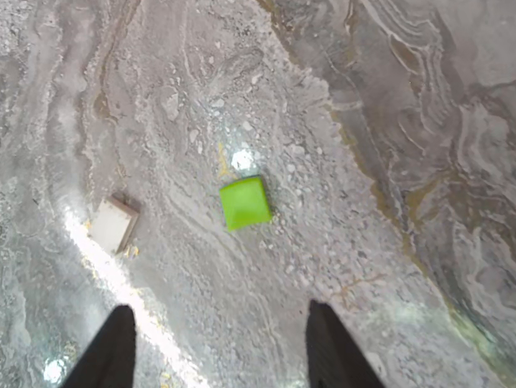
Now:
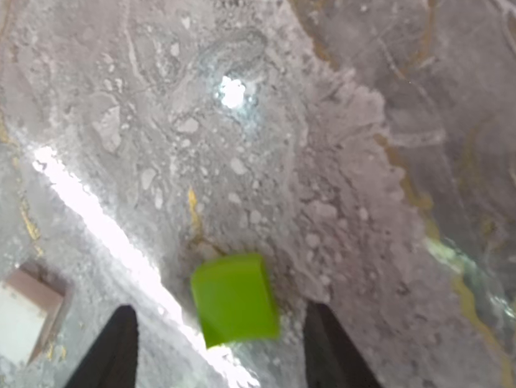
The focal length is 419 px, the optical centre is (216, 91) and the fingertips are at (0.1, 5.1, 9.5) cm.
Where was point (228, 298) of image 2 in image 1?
[241, 207]
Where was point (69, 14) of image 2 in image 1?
[150, 41]
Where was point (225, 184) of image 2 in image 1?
[239, 136]
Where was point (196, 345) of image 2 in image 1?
[221, 239]
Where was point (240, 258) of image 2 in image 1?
[248, 181]
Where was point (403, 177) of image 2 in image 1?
[340, 128]
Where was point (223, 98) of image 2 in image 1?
[238, 87]
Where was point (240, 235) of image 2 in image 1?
[248, 167]
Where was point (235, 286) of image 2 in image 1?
[246, 199]
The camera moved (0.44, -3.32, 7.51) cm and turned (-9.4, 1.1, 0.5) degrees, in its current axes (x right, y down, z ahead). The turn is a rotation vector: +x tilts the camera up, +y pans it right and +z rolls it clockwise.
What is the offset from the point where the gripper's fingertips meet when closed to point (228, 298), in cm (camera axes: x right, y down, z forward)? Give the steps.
In image 1: (241, 207)
Lens distortion: small
Corrected for the turn = (241, 207) rotated by (9.4, -1.1, -0.5) degrees = (233, 135)
Disparity in y = 135 - 298 = -163 px
Pixels from centre = 135 - 91 = 44 px
Depth = (focal length * move down - pixels from centre * move ahead) / disparity = (419 * (-3.32) - 44 * 7.51) / (-163) = (-1391.08 - 330.44) / (-163) = -1721.52 / (-163) = 10.6 cm
Right of the camera: about 0.3 cm
Down from the camera: about 4.9 cm
From the fingertips = (right, down, depth) - fingertips = (0.3, 4.9, 10.6) - (0.1, 5.1, 9.5) = (0.2, -0.2, 1.1) cm
Between the fingers? maybe
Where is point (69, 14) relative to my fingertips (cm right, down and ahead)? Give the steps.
In image 1: (150, 41)
Lens distortion: small
Corrected for the turn = (150, 41) rotated by (9.4, -1.1, -0.5) degrees = (139, -30)
Disparity in x = 139 - 69 = 70 px
Pixels from centre = 139 - 216 = -77 px
Depth = (focal length * move right - pixels from centre * move ahead) / disparity = (419 * 0.44 - (-77) * 7.51) / 70 = (184.36 - (-578.27)) / 70 = 762.63 / 70 = 10.9 cm
Right of the camera = (x - centre x) * depth / focal length = (69 - 216) * 10.9 / 419 = -3.8 cm
Down from the camera = (y - centre y) * depth / focal length = (14 - 91) * 10.9 / 419 = -2.0 cm
From the fingertips = (right, down, depth) - fingertips = (-3.8, -2.0, 10.9) - (0.1, 5.1, 9.5) = (-3.9, -7.1, 1.4) cm
Between the fingers? no
